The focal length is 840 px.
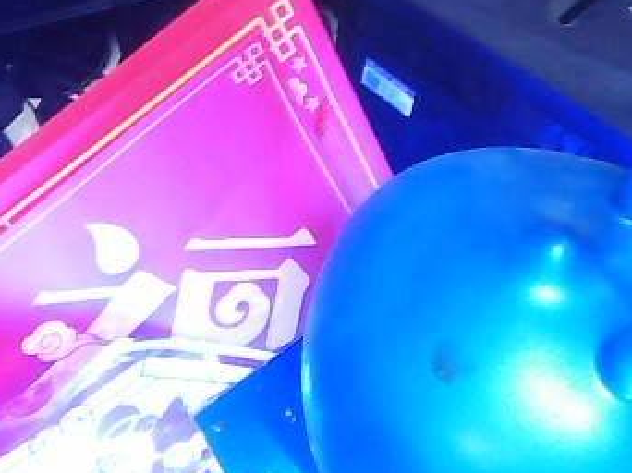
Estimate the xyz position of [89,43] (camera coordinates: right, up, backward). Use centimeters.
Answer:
(-19.7, 16.8, -71.7)

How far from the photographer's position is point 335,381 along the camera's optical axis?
358 mm

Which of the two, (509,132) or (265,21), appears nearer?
(265,21)

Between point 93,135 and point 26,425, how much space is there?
0.170m

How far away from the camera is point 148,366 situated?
52.7 cm

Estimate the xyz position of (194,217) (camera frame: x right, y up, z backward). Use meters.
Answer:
(-0.074, 0.012, -0.513)

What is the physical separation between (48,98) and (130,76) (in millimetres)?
254

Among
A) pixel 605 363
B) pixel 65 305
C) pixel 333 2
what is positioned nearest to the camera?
pixel 605 363

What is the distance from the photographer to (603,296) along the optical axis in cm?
31.4

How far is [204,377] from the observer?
55.8cm

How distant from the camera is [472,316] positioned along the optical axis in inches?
12.79

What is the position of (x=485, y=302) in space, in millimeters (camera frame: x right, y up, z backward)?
(64, -25, -324)

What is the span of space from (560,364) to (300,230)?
27.6 centimetres

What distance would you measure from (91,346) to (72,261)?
0.056 m

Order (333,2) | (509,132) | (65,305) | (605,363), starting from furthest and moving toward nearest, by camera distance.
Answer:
(333,2) → (509,132) → (65,305) → (605,363)

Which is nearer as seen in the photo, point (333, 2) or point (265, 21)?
point (265, 21)

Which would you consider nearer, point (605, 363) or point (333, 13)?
point (605, 363)

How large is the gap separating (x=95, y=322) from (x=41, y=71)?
29.9 cm

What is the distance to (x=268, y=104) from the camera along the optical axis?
1.689 ft

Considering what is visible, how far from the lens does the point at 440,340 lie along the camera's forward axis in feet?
1.080

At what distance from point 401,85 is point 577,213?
0.317 metres

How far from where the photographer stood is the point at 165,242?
19.97 inches

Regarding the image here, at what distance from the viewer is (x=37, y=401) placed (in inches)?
19.24
